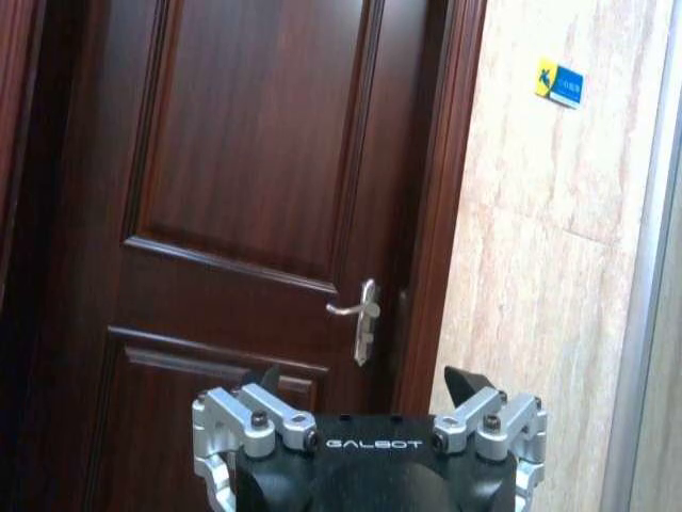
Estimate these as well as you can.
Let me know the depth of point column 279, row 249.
Depth: 73.5 centimeters.
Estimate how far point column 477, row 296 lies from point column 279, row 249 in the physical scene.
That's roughly 42.3 centimeters.
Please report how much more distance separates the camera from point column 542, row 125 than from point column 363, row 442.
63.5 centimeters.
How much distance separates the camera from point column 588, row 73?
Estimated at 78.7 centimeters.
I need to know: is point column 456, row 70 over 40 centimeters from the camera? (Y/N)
Y.
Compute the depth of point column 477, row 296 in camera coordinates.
It's 72.4 centimeters away.
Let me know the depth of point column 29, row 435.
Around 62.2 centimeters.
